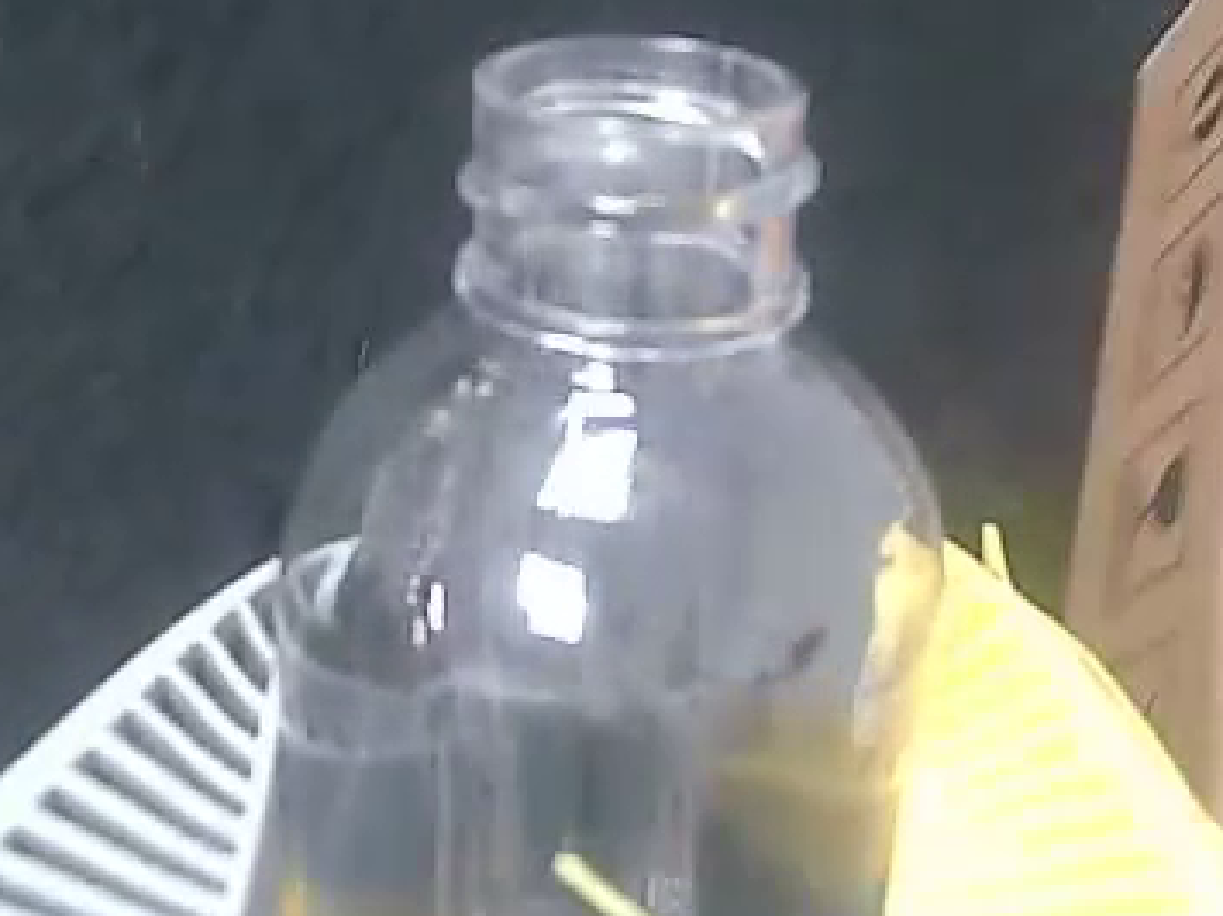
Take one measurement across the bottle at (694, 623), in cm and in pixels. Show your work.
Real size ≈ 4.3 cm
Edges: (277, 623), (925, 623)
Size in pixels = 925 - 277 = 648 px
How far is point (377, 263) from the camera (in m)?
0.250
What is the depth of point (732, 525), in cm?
9.4
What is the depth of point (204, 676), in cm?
11.0
